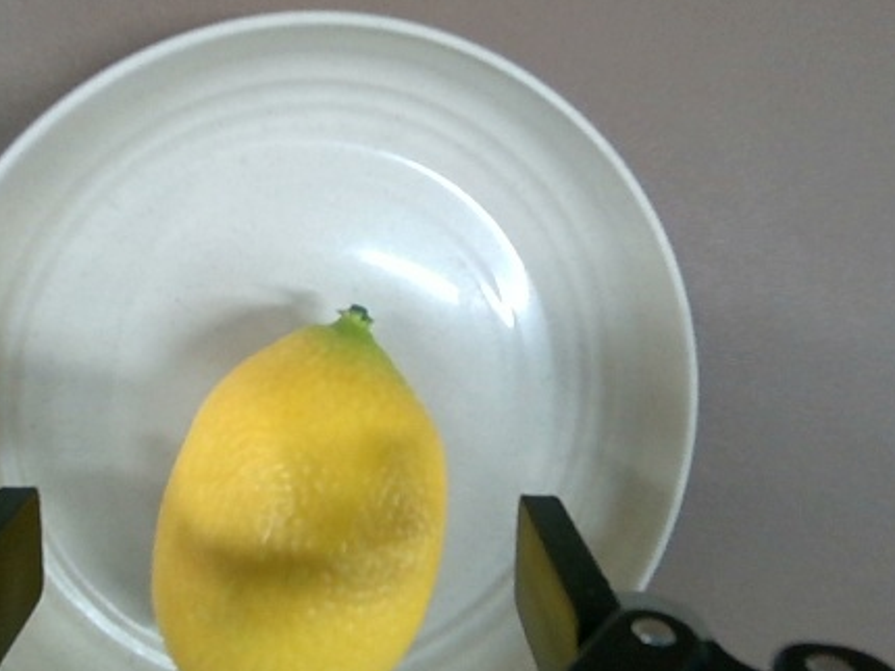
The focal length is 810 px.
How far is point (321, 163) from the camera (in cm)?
20.9
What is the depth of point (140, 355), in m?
0.205
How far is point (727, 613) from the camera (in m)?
0.249
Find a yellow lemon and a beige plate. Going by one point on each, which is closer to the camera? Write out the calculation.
Yellow lemon: at (302, 522), depth ≈ 15.8 cm
Beige plate: at (55, 199), depth ≈ 19.0 cm
Depths: 15.8 < 19.0
Closer: yellow lemon
